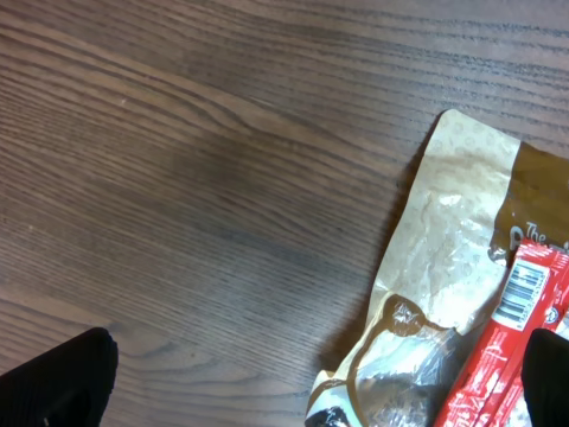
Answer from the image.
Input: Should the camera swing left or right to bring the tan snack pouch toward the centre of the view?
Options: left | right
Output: right
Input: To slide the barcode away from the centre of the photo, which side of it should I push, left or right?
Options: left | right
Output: left
